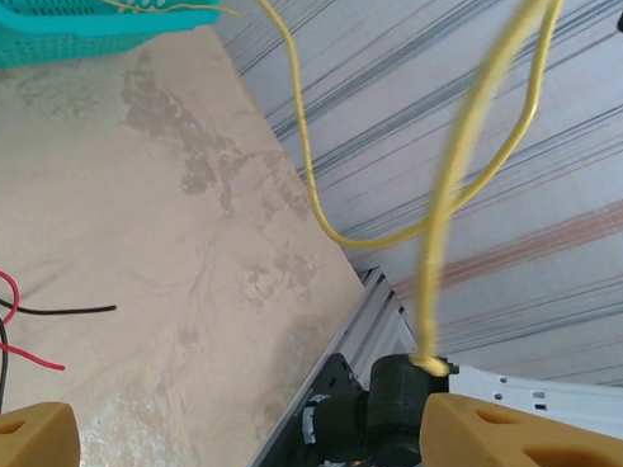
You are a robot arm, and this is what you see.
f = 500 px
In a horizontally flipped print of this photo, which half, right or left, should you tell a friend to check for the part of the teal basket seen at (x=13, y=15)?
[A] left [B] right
[B]
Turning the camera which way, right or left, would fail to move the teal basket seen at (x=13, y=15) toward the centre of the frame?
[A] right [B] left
[A]
